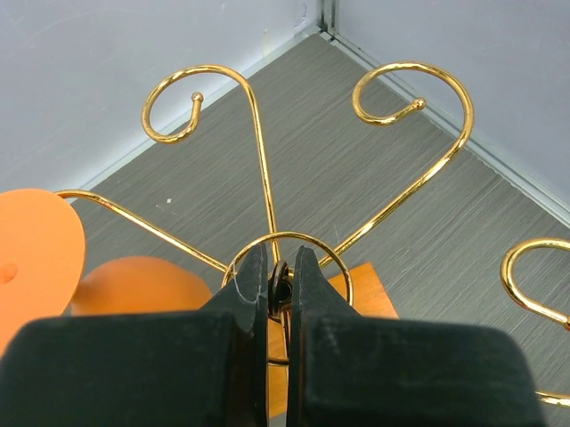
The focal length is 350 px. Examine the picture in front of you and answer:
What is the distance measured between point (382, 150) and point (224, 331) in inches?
20.81

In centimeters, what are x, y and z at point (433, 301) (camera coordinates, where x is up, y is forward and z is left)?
(-11.0, 44.3, -18.9)

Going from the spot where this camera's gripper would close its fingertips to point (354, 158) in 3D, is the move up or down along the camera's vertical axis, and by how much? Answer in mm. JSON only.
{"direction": "up", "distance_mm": 103}

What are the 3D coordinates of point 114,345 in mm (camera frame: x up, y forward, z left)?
(-12, 32, 16)

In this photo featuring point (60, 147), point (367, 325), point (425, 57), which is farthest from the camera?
point (425, 57)

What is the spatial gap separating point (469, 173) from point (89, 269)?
0.572 meters

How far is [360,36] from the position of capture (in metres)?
0.637

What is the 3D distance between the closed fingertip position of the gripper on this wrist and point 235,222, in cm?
36.7

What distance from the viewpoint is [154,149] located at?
57.4cm

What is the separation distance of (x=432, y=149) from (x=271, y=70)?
30.5 centimetres

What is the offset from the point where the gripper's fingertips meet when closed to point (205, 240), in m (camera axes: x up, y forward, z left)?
(-0.020, 0.354, 0.113)

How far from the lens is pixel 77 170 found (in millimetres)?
552

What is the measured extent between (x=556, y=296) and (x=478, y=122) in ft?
0.913

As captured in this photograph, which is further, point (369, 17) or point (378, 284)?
point (369, 17)

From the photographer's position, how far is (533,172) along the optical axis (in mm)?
523

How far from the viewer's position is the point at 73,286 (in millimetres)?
141

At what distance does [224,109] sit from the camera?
1.935ft

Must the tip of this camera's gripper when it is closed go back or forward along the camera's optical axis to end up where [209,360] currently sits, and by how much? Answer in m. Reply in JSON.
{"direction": "back", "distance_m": 0.115}

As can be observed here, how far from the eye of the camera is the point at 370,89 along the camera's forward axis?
1.893 ft

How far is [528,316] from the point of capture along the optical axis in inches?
16.73

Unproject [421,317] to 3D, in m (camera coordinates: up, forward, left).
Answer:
(-0.129, 0.437, -0.172)

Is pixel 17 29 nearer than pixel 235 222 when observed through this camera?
Yes

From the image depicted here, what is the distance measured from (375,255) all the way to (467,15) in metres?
0.340

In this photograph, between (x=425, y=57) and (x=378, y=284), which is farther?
(x=425, y=57)

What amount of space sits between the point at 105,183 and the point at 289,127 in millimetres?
309

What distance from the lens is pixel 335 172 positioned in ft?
1.722

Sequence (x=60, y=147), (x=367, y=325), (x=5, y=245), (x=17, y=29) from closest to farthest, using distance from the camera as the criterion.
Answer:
(x=367, y=325), (x=5, y=245), (x=17, y=29), (x=60, y=147)
